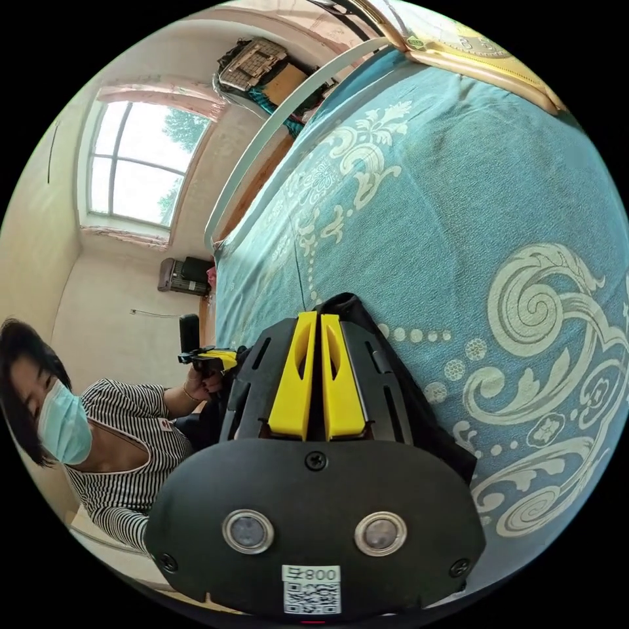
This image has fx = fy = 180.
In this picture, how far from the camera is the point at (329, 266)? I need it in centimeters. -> 20.4 cm
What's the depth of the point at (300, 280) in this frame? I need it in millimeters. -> 243 mm
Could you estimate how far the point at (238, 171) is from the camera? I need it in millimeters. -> 355 mm
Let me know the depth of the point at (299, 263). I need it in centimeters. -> 24.9 cm
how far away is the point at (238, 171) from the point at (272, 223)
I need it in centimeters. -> 21.4 cm
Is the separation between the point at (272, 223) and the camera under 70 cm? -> yes
